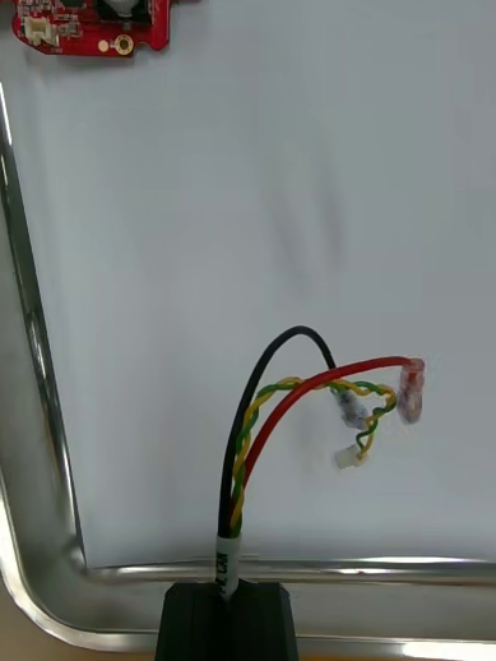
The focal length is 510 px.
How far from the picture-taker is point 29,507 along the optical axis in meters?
0.192

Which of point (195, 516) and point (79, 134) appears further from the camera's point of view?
point (195, 516)

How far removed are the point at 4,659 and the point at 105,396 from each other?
162 millimetres

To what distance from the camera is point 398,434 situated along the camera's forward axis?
194mm

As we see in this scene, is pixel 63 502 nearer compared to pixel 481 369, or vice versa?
pixel 481 369

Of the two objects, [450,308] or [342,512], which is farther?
[342,512]

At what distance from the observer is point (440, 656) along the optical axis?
0.181 metres

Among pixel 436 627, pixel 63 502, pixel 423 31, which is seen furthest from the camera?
pixel 63 502

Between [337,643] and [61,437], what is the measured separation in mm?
135

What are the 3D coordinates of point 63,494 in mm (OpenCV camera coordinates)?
(-79, 70, 208)

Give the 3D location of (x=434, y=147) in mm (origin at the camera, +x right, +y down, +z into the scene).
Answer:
(61, -60, 171)

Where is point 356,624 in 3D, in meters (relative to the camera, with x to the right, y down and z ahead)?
(0.042, 0.113, 0.189)

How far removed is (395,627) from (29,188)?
0.704 ft

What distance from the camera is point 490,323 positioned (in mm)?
182

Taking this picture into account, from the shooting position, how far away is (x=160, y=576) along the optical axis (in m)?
0.213

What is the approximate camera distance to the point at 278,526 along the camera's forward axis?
0.680ft

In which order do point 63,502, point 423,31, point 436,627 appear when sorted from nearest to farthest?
point 423,31
point 436,627
point 63,502

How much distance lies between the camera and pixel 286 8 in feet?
0.542

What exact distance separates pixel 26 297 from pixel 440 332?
0.155 meters

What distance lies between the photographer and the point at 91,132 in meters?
0.179

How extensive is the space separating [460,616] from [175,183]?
0.194 meters

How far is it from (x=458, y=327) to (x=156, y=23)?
0.145m

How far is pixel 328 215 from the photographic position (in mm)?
178
